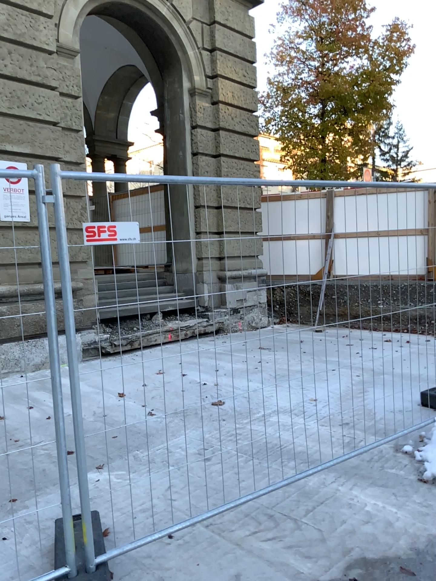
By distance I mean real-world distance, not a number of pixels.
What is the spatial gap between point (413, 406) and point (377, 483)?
1380 millimetres

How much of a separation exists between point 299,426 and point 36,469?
2.13 m

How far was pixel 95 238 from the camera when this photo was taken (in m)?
2.21

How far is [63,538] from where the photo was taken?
219 cm

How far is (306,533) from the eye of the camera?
8.59 ft

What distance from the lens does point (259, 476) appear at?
10.9ft

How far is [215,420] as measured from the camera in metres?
4.32

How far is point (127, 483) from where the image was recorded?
329 cm

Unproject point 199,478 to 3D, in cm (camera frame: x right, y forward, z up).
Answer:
(-12, 334, -135)

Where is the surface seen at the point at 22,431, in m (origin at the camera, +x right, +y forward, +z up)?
(-1.77, 4.38, -1.34)

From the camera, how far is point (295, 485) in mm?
3145

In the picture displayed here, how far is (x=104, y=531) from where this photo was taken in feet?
8.94

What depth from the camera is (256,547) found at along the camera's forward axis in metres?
2.52

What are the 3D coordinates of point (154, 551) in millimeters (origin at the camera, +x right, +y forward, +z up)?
(-325, 2496, -1388)
